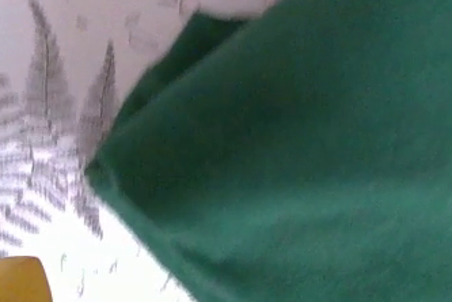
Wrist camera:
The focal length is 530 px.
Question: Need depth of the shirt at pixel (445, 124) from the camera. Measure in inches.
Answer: About 6.7 inches from the camera.

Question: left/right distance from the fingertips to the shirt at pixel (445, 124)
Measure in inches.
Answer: That's 1.8 inches right.

